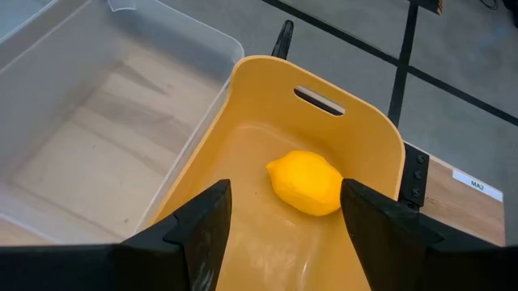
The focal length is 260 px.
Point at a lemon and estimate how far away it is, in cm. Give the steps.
Pixel: (306, 179)
Edge pixels: (293, 206), (318, 155)
Span in pixels = √((318 − 293)² + (206 − 155)²) = 57 px
Real span ≈ 4.8 cm
Distance = focal length × real span / span in pixels = 260 × 4.8 / 57 = 21.9 cm
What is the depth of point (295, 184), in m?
0.209
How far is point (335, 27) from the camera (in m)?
1.687
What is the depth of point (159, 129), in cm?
24.2
